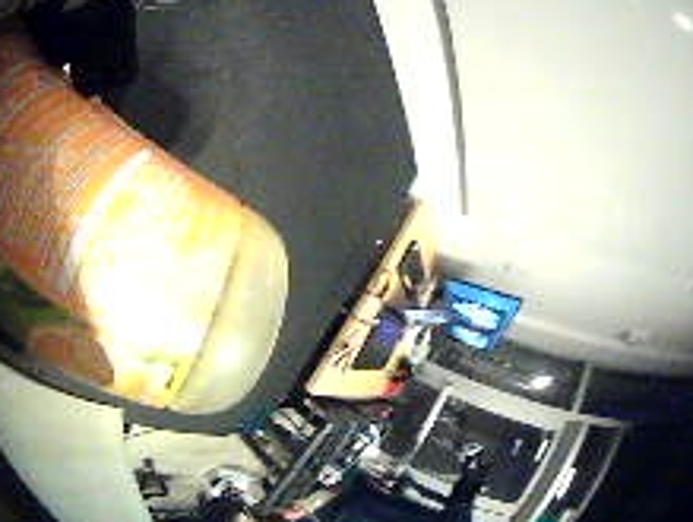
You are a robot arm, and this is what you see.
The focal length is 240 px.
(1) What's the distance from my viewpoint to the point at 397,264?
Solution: About 0.800 m.
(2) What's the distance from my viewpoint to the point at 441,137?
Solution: About 0.585 m.
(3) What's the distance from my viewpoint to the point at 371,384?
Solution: About 0.986 m.
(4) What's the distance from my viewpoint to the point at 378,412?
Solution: About 1.137 m.
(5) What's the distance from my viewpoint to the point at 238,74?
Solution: About 0.246 m.
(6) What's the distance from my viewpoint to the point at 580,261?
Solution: About 0.644 m.
